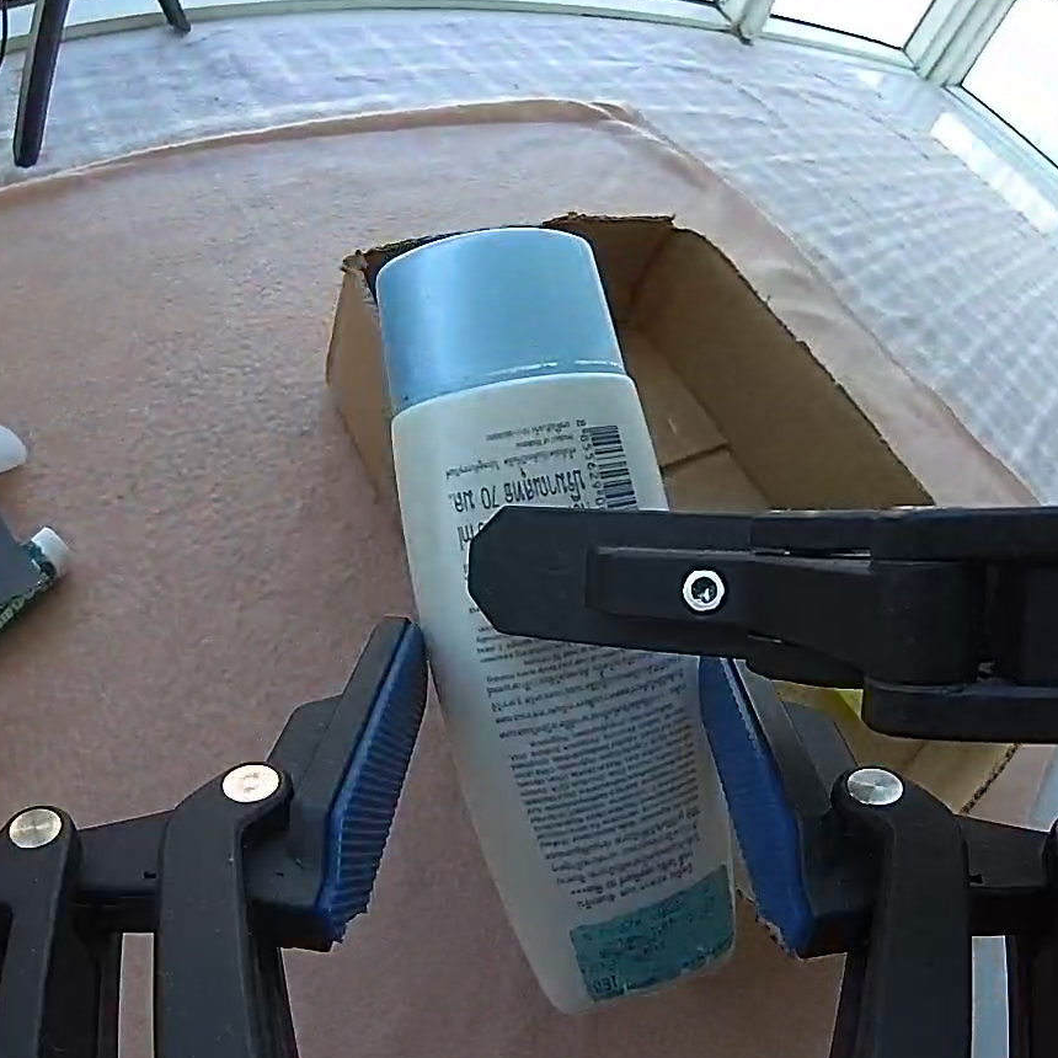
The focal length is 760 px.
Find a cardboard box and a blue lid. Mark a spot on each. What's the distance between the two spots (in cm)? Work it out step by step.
Cardboard box: at (753, 423), depth ≈ 33.2 cm
Blue lid: at (513, 302), depth ≈ 12.8 cm
Gap in the image plane ≈ 9.5 cm
Depth gap = 33.2 - 12.8 = 20.4 cm
Straight-line distance = √(gap in the image plane² + depth gap²) = √(9.5² + 20.4²) = 22.5 cm
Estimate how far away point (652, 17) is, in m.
0.765
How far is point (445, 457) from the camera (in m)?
0.121
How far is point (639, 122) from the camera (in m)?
0.537
